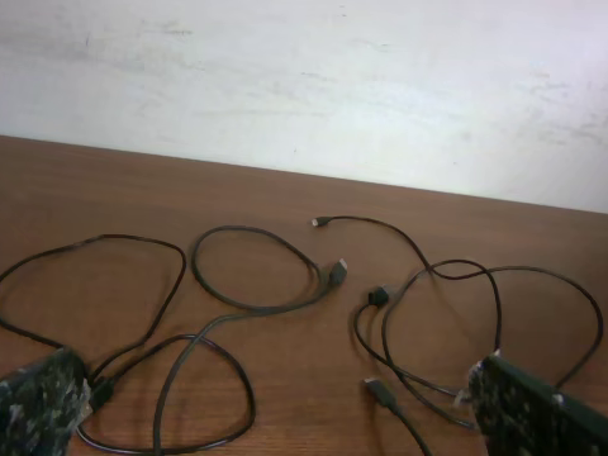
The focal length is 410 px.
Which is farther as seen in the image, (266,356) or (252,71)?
(252,71)

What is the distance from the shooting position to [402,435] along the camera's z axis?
0.284 meters

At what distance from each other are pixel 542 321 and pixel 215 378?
34.8cm

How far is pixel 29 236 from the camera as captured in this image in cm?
37.5

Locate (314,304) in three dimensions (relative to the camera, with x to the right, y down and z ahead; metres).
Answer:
(0.010, 0.071, 0.383)

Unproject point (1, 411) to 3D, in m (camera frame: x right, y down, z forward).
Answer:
(-0.050, 0.030, 0.065)

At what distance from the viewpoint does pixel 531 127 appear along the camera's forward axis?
0.667 meters

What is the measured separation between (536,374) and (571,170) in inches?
19.41

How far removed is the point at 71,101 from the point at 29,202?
0.602ft

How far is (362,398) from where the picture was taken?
0.304 metres

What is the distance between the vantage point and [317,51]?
55.6 cm

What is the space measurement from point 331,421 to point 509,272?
0.338m

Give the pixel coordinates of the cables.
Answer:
(332, 274)

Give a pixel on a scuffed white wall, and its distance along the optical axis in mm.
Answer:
(389, 88), 598 mm

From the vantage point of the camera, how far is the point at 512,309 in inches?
17.56

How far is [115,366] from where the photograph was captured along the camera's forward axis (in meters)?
0.279

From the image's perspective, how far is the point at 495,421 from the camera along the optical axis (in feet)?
0.294

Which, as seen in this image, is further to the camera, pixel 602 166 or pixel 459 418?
pixel 602 166

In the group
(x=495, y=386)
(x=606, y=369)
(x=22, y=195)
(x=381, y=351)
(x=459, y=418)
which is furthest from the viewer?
(x=22, y=195)
